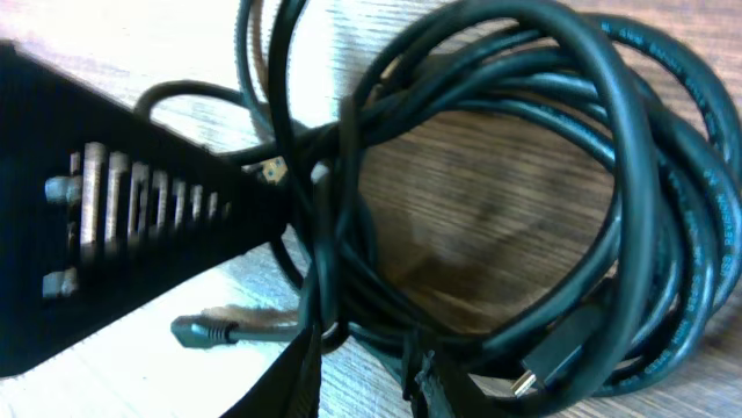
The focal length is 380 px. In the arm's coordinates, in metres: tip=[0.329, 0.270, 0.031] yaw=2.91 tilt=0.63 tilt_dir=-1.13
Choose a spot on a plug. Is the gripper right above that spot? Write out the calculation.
Plug: at (558, 350)
Spot straight below the gripper: (402, 322)
Gap right in the picture ≈ 0.044 m
Gap up in the picture ≈ 0.001 m
Picture right, in the arm's axes = (cos(yaw), sin(yaw)) = (cos(2.91), sin(2.91)) = (-0.973, 0.230)
Picture up, in the arm's axes = (-sin(yaw), cos(yaw)) = (-0.230, -0.973)
Move = gap right · picture right + gap up · picture up = 0.044 · (-0.973, 0.230) + 0.001 · (-0.230, -0.973) = (-0.043, 0.009) m
New position = tip + move = (0.329, 0.270) + (-0.043, 0.009) = (0.286, 0.279) m
Length of the move = √((-0.043)² + 0.009²) = 0.044 m
Lined up (within 0.02 m)? 0.044 ≥ 0.02, so no
